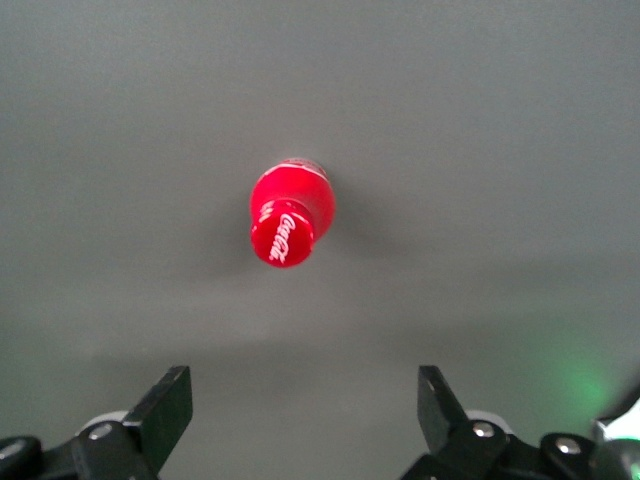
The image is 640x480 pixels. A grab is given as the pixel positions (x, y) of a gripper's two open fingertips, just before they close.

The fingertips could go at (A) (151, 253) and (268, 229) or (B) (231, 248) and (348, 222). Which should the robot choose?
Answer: B

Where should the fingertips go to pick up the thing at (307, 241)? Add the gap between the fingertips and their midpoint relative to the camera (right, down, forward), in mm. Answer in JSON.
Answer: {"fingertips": [[233, 197], [337, 218]], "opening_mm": 59, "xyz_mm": [-21, -18, 214]}

